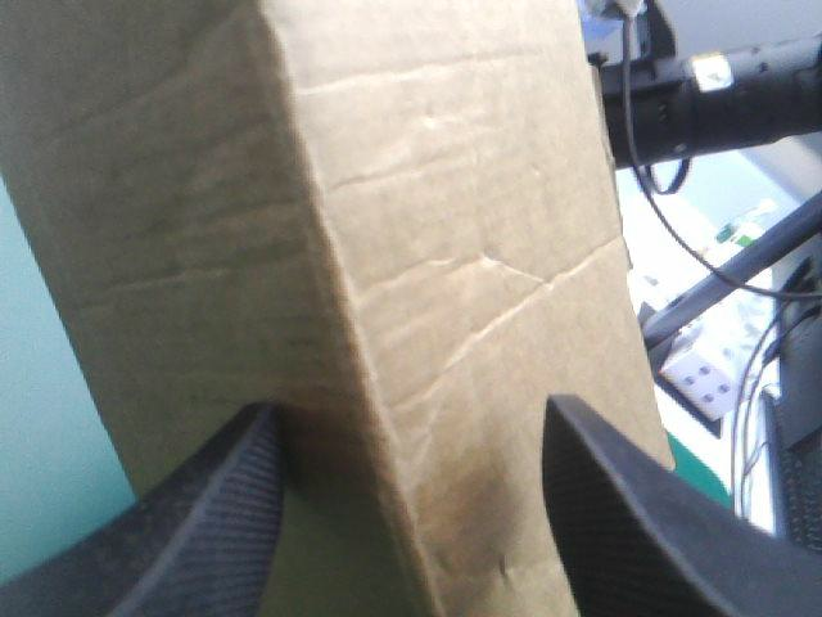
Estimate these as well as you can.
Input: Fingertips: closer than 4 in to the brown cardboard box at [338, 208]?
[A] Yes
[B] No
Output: A
